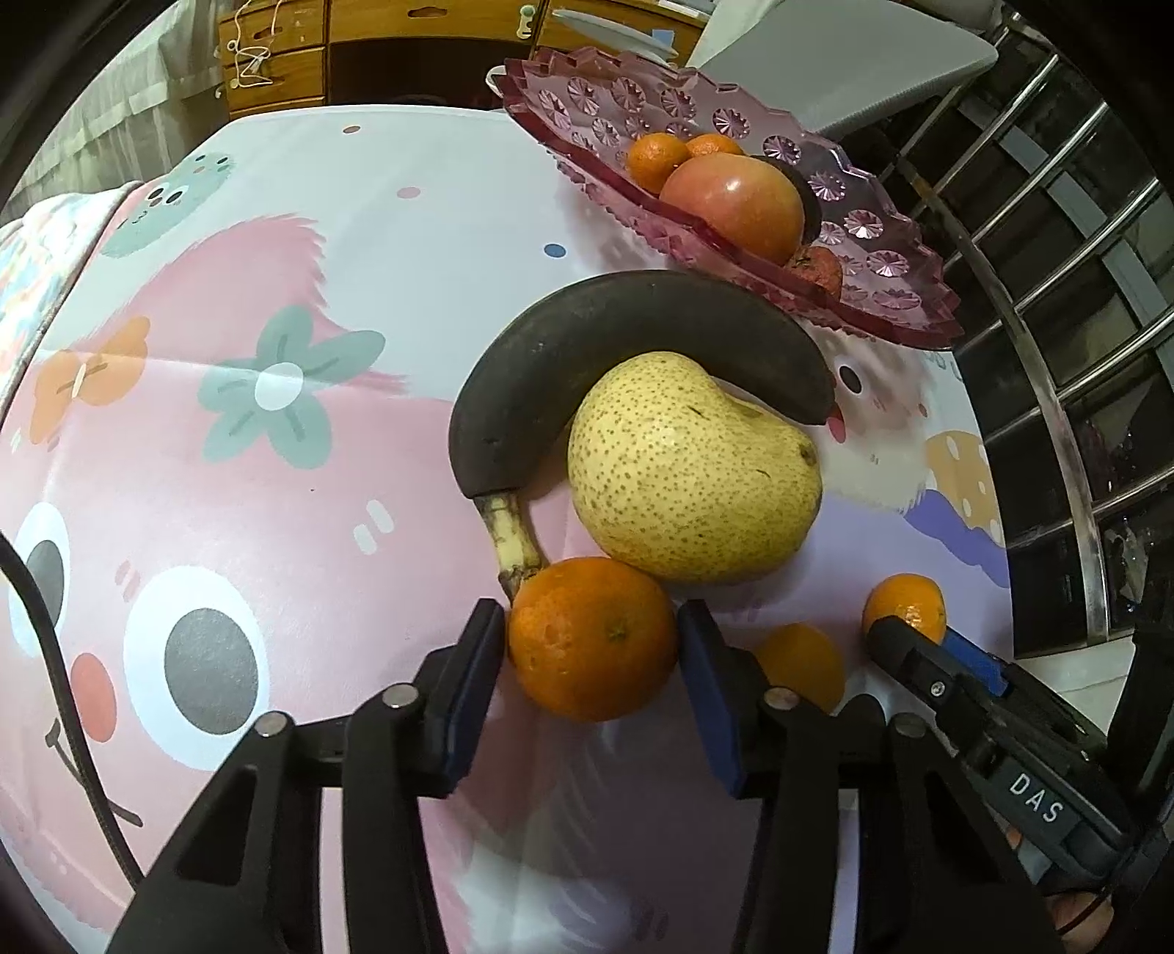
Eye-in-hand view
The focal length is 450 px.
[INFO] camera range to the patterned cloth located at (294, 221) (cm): 16.4
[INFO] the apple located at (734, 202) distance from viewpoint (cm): 14.9
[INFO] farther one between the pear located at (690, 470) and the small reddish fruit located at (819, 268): small reddish fruit
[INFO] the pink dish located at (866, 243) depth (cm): 22.4
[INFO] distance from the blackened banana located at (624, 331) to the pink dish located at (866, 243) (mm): 241
